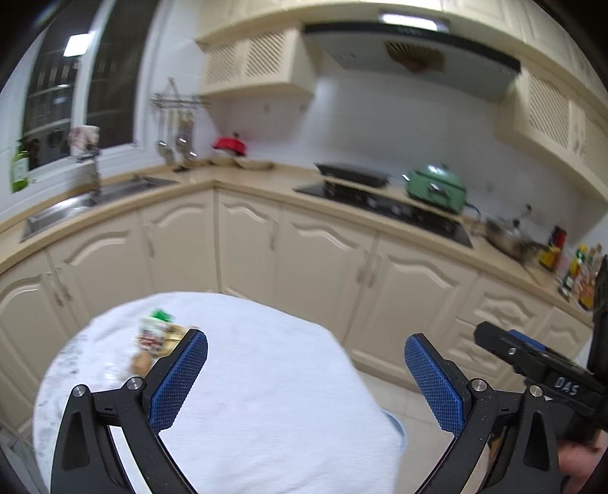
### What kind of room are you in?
You are in a kitchen.

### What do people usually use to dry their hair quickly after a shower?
A hair dryer

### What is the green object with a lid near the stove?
It is a cooking pot.

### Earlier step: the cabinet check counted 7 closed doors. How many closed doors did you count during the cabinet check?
I counted 7 closed doors.

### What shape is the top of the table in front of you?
The tabletop has a rounded shape.

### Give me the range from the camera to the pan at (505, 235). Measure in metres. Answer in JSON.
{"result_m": 0.786}

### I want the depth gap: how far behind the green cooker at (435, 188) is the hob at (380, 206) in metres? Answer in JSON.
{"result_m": 0.170}

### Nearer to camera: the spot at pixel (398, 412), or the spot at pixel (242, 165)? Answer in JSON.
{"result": "spot at pixel (398, 412)"}

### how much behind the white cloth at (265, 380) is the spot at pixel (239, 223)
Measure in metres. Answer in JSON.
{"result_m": 0.844}

